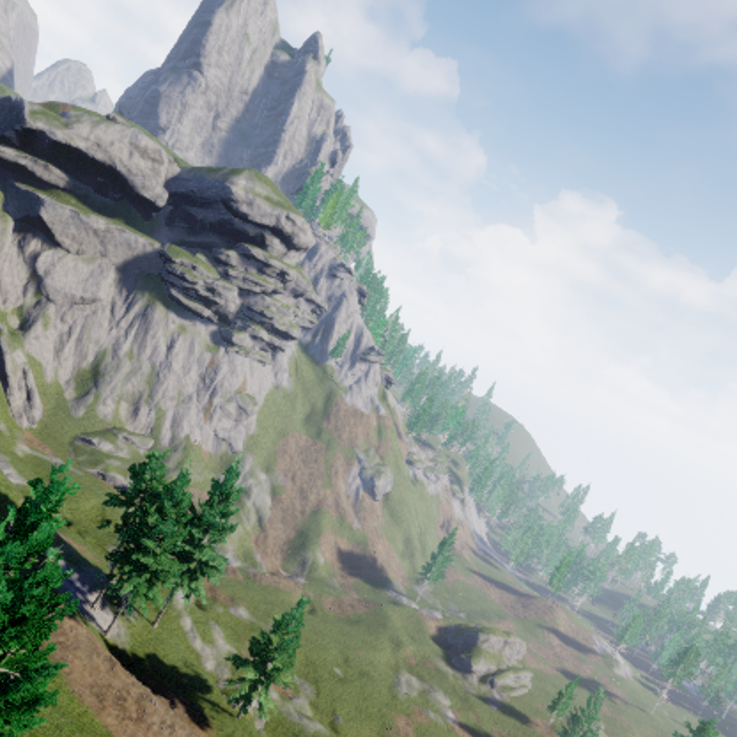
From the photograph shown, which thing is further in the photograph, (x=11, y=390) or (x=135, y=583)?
(x=11, y=390)

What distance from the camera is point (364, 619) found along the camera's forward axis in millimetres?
73163

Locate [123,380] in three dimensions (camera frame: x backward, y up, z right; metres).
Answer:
(-75.27, -1.75, -34.30)

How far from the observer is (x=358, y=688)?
58.2m

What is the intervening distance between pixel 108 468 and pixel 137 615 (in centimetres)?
2799

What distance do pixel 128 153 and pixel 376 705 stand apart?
75364 mm

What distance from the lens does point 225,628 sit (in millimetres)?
54297

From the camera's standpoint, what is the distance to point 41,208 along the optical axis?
7052 centimetres

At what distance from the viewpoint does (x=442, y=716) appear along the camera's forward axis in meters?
62.0

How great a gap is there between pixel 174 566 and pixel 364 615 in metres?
43.7

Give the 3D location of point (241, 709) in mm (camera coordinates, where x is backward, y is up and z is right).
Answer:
(-36299, -23060, -8642)

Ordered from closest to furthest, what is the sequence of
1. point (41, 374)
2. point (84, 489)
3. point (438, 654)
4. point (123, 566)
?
point (123, 566), point (84, 489), point (41, 374), point (438, 654)

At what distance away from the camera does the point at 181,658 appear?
135 ft

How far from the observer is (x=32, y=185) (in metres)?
74.4

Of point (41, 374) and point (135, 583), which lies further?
point (41, 374)

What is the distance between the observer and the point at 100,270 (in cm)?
7571

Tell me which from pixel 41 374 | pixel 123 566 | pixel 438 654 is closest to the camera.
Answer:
pixel 123 566

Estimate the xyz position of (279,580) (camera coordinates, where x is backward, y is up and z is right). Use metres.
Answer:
(-70.64, -27.38, -11.78)

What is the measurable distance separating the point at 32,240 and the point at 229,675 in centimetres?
6024

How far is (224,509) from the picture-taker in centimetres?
4119

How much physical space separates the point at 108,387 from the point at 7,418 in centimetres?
1566

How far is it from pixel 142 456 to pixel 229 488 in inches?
1403

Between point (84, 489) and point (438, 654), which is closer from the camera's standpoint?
point (84, 489)
